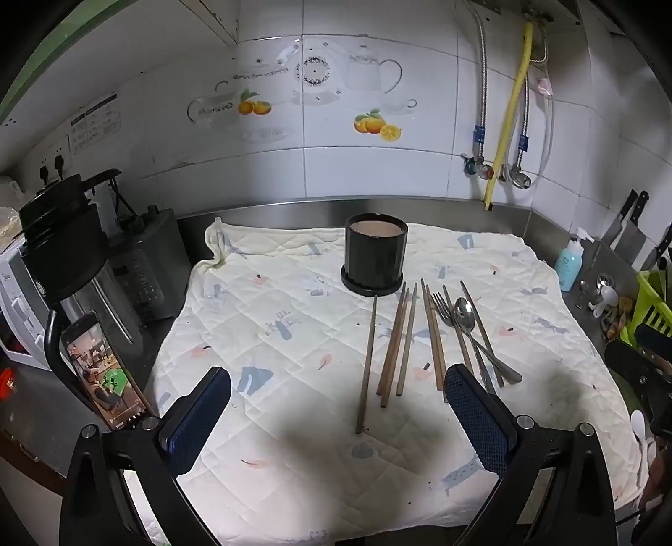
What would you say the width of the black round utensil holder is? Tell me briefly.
The black round utensil holder: about 10 centimetres.

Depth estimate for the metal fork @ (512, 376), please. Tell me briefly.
Its depth is about 29 centimetres.

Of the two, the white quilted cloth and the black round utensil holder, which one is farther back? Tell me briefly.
The black round utensil holder lies farther out.

